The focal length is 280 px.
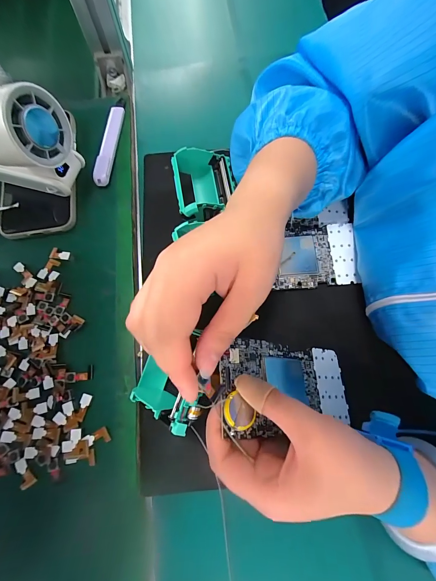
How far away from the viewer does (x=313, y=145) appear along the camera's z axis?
22.2cm

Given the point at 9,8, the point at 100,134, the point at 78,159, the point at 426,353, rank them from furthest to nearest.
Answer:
1. the point at 9,8
2. the point at 100,134
3. the point at 78,159
4. the point at 426,353

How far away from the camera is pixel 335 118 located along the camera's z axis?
21.6 centimetres

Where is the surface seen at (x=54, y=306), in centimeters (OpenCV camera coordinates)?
(-15.6, 1.4, 26.4)

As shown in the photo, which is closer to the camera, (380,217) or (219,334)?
(219,334)

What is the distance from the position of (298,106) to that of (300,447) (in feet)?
0.81

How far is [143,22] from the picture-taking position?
26.33 inches

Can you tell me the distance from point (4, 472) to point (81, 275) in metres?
0.17

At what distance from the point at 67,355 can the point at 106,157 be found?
218 mm

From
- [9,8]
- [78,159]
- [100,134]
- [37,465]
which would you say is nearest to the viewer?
[37,465]

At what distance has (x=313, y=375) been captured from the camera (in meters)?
0.23

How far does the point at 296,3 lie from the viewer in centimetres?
69.1

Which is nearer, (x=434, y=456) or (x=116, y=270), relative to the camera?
(x=434, y=456)

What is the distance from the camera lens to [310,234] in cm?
29.0

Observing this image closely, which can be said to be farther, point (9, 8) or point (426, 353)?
point (9, 8)

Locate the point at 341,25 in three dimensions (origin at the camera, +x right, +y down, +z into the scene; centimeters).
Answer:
(10.2, -22.1, 22.8)

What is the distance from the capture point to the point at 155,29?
690mm

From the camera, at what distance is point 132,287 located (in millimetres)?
278

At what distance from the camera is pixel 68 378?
0.24m

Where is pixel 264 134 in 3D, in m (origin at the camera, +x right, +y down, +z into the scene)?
(0.039, -0.133, 0.233)

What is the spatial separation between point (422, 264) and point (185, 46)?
87.3cm

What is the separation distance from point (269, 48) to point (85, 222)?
0.84 meters

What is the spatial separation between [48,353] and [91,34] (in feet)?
1.18
